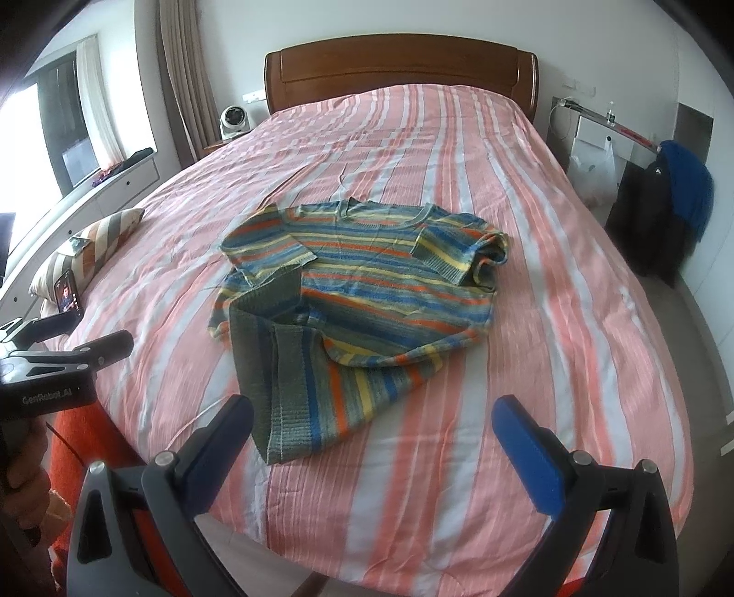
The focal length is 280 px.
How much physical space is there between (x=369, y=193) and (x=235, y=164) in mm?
607

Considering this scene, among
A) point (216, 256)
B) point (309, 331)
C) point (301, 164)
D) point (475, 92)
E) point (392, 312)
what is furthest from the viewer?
point (475, 92)

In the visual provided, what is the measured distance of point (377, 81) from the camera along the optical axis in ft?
4.179

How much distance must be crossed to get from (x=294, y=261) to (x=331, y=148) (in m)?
0.642

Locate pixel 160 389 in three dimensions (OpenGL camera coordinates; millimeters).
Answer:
(-262, -92, -270)

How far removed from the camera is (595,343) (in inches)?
10.96

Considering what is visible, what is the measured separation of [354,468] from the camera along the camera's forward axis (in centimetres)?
21.9

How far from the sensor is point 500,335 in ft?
0.988

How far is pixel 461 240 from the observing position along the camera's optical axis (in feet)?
1.215

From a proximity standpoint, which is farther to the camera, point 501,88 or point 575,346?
point 501,88

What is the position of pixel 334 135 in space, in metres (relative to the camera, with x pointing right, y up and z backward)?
(-0.146, 0.716, -0.960)

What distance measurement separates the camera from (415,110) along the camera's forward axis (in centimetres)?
112.3

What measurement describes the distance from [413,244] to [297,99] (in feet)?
5.808

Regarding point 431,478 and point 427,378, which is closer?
point 431,478

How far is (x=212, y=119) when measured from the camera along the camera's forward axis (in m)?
1.630

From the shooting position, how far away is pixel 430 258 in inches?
15.31

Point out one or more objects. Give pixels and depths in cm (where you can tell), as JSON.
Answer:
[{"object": "wooden headboard", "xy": [399, 69]}, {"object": "small striped knit sweater", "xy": [367, 279], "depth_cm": 36.5}]

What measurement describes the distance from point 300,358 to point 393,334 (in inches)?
3.82
